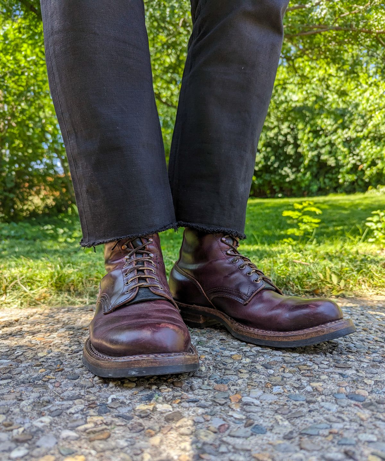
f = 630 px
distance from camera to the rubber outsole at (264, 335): 27.4 in
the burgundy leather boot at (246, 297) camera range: 28.3 in
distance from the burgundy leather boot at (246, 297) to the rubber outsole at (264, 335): 1.9 in
